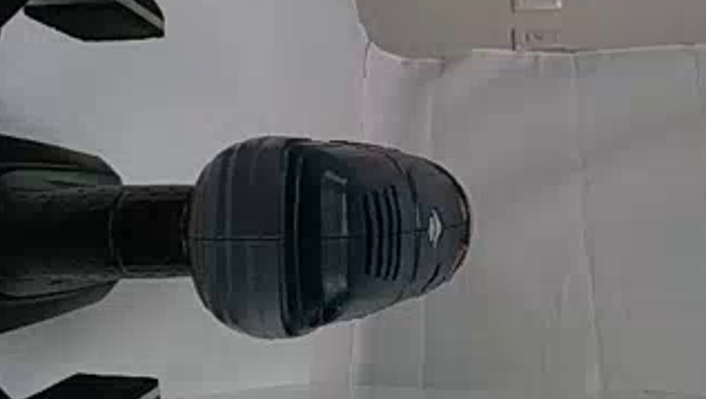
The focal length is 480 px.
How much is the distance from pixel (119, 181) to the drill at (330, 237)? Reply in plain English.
The distance from pixel (119, 181) to the drill at (330, 237) is 15.3 centimeters.
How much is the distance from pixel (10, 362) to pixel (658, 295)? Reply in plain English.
The distance from pixel (10, 362) to pixel (658, 295) is 85.0 centimeters.
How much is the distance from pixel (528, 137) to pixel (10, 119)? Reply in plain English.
The distance from pixel (528, 137) to pixel (10, 119) is 84.1 centimeters.
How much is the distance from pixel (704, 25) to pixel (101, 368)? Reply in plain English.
The distance from pixel (704, 25) to pixel (101, 368) is 134.8 centimeters.
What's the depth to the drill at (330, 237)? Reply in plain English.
The distance between the lens and the drill at (330, 237) is 9.4 centimeters.
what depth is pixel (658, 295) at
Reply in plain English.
From where the picture was taken, pixel (658, 295) is about 75.1 centimeters away.
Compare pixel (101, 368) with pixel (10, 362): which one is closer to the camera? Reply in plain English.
Between pixel (101, 368) and pixel (10, 362), the one more in the foreground is pixel (10, 362).
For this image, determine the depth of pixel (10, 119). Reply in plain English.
The camera's distance to pixel (10, 119) comes out to 20.0 centimeters.
